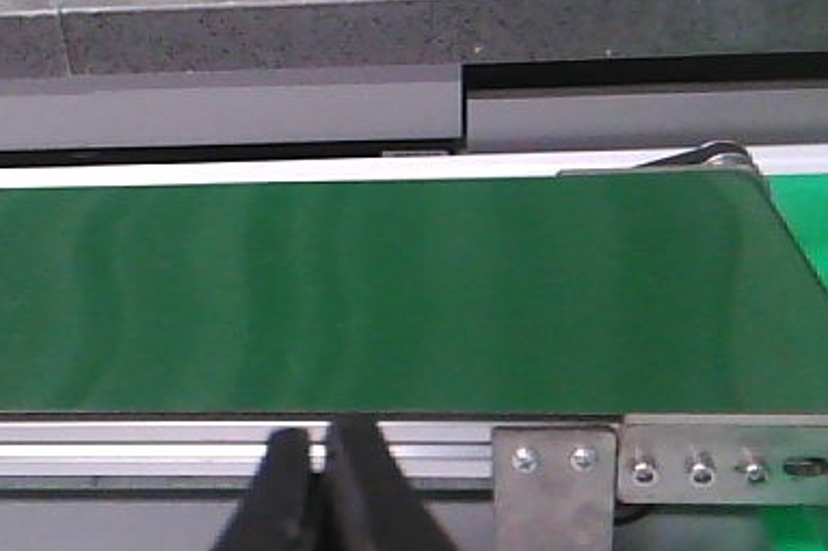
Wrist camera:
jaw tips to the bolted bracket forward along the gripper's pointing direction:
6.1 inches
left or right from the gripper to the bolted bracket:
Right
